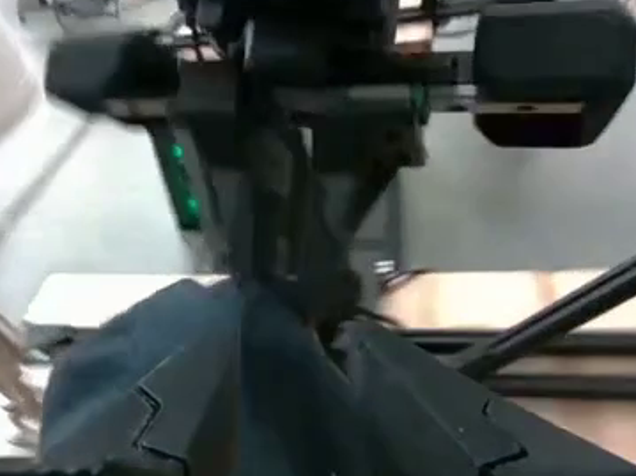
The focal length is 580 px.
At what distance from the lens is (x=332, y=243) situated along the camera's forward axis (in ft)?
0.63

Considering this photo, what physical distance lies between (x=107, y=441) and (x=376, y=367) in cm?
4.7

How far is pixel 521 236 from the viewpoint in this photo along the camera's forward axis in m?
2.03

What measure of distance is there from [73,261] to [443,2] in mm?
1684

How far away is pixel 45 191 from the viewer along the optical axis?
2.77 meters

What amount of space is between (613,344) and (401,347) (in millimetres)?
582

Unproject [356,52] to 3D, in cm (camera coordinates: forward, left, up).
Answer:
(18.7, -1.2, 5.9)

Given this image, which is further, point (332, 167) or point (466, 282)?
point (466, 282)

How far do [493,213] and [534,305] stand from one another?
1.53m

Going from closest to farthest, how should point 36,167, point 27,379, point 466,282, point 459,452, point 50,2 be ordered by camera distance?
point 459,452, point 27,379, point 466,282, point 36,167, point 50,2

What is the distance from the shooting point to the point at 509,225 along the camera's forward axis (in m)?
2.09

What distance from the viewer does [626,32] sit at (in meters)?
0.16

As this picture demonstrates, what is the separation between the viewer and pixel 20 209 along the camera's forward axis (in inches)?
104.45

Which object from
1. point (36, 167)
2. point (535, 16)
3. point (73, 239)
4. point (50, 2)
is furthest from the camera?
point (50, 2)

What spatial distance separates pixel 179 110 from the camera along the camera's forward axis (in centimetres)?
18.9

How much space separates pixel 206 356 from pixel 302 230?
11.1cm

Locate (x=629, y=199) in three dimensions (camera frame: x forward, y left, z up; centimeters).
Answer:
(214.6, -107.6, 13.3)

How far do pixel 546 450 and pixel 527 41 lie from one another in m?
0.13

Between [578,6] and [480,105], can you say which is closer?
[578,6]

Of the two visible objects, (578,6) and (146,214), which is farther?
(146,214)

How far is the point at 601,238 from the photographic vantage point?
199.8 cm

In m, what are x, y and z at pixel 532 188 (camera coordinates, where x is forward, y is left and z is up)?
(2.251, -0.786, 0.182)

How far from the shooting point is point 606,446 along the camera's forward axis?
1.752ft
